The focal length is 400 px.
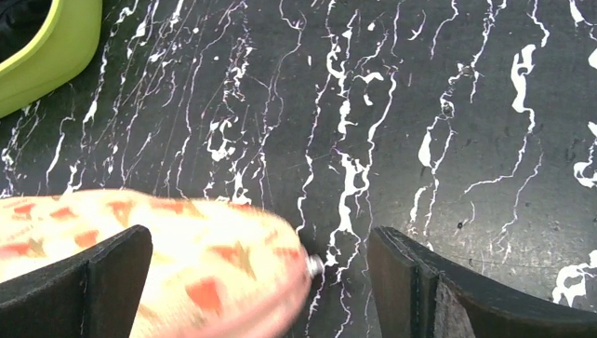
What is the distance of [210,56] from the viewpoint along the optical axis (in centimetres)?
41.1

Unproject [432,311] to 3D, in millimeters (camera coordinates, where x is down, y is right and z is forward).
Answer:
(33, 31, 92)

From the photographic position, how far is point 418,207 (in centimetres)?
29.7

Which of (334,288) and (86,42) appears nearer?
(334,288)

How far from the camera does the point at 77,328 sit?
89 mm

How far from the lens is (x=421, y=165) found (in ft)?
1.001

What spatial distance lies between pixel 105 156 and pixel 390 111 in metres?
0.301

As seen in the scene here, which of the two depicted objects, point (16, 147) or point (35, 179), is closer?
point (35, 179)

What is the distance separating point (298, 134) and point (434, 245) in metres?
0.142

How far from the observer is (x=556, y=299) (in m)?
0.252

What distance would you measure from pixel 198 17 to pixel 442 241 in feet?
1.087

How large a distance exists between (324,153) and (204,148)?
12.0 centimetres

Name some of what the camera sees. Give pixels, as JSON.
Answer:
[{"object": "small metal nub", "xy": [314, 265]}]

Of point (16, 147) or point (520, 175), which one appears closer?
point (520, 175)

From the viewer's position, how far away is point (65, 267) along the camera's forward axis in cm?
9.5

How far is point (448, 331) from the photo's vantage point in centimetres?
8.4

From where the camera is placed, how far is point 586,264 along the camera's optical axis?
0.252m

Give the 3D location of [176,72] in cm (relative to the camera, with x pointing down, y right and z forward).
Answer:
(-10.1, -12.9, 42.3)
